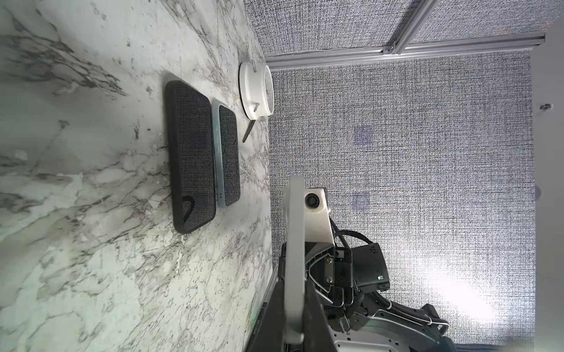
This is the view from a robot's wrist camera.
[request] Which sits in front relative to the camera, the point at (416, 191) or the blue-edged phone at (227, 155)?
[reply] blue-edged phone at (227, 155)
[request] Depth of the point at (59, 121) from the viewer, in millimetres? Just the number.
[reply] 112
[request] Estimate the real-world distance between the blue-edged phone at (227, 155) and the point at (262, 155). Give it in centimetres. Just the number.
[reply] 29.5
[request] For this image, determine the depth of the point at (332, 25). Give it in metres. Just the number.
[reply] 0.607
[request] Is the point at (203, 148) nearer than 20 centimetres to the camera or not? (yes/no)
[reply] no
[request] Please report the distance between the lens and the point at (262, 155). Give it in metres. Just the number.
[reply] 0.604
